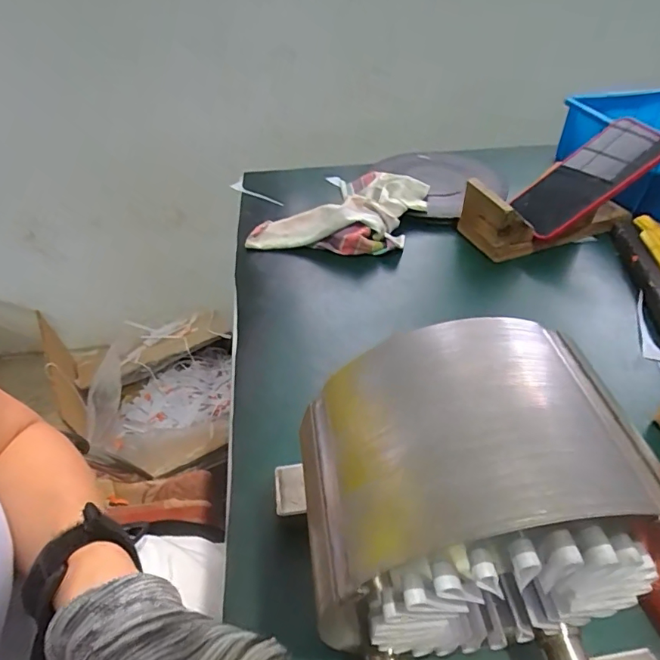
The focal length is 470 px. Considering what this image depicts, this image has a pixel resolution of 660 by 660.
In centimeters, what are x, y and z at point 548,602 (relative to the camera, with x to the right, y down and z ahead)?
(9.3, 11.6, 19.4)

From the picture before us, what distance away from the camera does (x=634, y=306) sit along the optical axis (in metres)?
0.486

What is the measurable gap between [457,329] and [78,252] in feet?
4.464

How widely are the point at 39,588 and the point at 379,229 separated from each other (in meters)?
0.447

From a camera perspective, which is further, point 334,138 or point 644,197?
point 334,138

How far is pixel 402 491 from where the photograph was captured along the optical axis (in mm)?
189

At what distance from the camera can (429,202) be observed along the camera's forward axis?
0.623 m

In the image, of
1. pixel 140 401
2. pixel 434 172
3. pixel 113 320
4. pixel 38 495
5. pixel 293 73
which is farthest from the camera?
pixel 113 320

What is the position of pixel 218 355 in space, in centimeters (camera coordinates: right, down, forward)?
(-27.7, 6.4, 115.7)

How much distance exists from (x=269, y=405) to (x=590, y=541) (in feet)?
0.953

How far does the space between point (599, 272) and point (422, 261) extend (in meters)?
0.202

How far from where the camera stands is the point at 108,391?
0.928m

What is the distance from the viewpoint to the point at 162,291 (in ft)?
4.383

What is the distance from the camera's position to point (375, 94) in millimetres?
1096

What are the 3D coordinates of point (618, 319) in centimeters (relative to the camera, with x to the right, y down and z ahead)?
(29.3, -1.1, 47.3)

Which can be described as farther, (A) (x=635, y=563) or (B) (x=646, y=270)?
(B) (x=646, y=270)

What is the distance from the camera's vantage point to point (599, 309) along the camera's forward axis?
0.488m

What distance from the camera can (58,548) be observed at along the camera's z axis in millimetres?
232

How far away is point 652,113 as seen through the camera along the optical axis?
728mm

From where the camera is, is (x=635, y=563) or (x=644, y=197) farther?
(x=644, y=197)

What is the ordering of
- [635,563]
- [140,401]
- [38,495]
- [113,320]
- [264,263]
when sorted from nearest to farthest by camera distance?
[635,563] < [38,495] < [264,263] < [140,401] < [113,320]

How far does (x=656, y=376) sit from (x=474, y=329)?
1.079 feet

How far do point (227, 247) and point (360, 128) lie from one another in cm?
46.6
